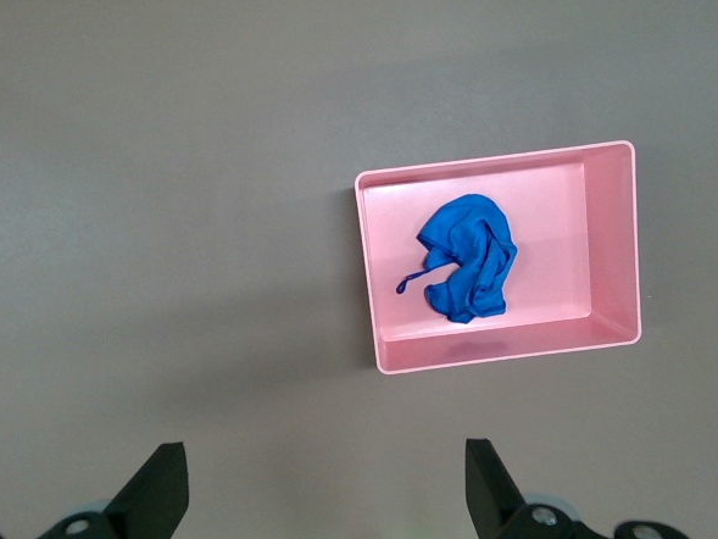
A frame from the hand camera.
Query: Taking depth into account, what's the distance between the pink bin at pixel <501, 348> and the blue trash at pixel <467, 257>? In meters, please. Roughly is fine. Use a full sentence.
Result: The direct distance between the pink bin at pixel <501, 348> and the blue trash at pixel <467, 257> works out to 0.12 meters.
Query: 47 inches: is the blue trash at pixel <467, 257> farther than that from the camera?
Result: Nope.
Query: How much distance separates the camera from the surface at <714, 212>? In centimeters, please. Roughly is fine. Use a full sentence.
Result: The surface at <714, 212> is at a depth of 65 centimeters.
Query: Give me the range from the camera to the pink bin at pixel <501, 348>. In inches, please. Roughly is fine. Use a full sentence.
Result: The distance from the camera to the pink bin at pixel <501, 348> is 24 inches.
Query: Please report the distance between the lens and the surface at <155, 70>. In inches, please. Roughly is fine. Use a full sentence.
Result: Seen from the camera, the surface at <155, 70> lies at a depth of 24 inches.
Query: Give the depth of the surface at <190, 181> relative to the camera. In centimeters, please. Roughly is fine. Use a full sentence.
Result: In camera coordinates, the surface at <190, 181> has a depth of 64 centimeters.
